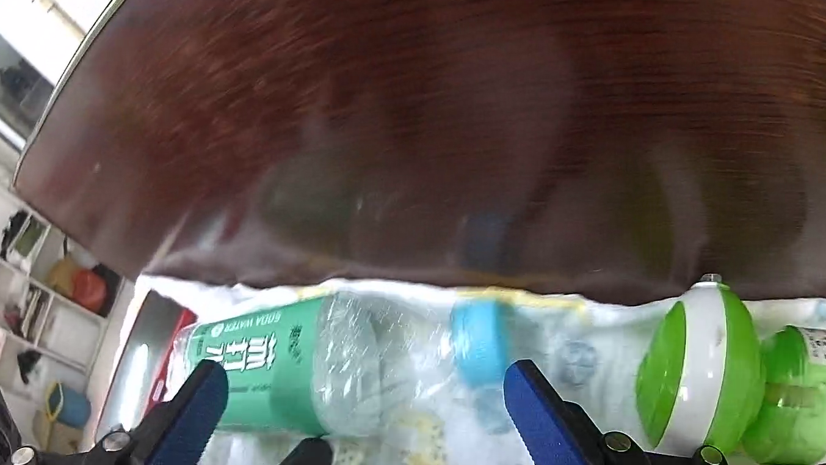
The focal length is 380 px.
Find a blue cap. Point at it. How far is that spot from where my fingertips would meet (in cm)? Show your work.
Where the fingertips would meet: at (370, 363), depth ~ 12.9 cm
Blue cap: at (478, 336), depth ~ 11.8 cm
Forward = object depth - fingertip depth = 11.8 - 12.9 = -1.1 cm
Right of the fingertips ~ 3.5 cm
Down from the fingertips ~ -1.2 cm
Distance = sqrt(forward**2 + right**2 + down**2) = sqrt((-1.1)**2 + 3.5**2 + (-1.2)**2) = 3.9 cm
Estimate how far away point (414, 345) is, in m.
0.162
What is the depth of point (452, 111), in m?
0.069
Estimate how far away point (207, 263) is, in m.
0.197
